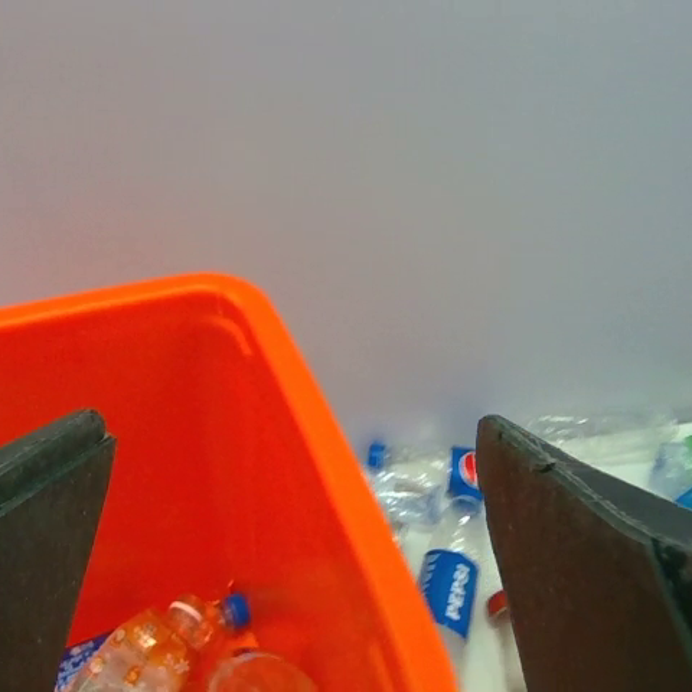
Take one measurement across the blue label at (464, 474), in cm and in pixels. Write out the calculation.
True size ≈ 5.6 cm
Edges: (464, 447), (464, 495)
Size in the image = 495 - 447 = 48 px
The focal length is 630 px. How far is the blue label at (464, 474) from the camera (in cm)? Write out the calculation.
Depth = focal length · true size / size in the image = 630 · 5.6 / 48 = 73.5 cm
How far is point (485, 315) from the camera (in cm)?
62.9
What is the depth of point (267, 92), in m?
0.44
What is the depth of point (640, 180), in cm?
55.2
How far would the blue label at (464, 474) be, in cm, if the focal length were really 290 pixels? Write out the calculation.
Depth = focal length · true size / size in the image = 290 · 5.6 / 48 = 33.8 cm
